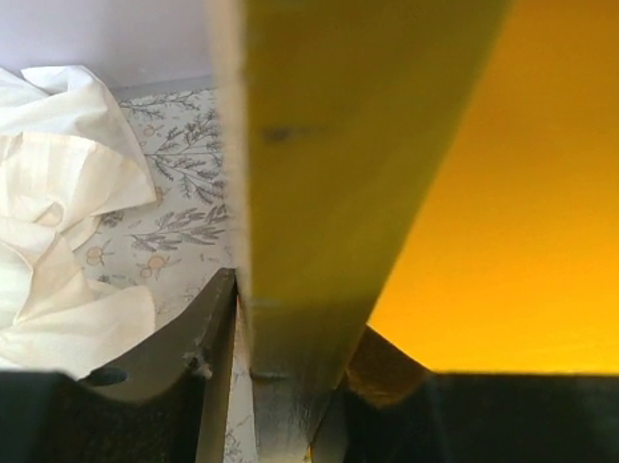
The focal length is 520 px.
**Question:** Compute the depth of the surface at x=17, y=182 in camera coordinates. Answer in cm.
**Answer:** It's roughly 34.9 cm from the lens.

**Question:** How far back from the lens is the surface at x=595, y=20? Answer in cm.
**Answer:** The depth is 23.9 cm.

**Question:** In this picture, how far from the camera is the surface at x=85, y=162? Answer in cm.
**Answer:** 36.7 cm.

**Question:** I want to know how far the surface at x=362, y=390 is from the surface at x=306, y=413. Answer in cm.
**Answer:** Close to 3.7 cm.

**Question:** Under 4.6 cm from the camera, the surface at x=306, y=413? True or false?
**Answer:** False.

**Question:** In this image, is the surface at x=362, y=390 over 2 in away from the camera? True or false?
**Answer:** True.

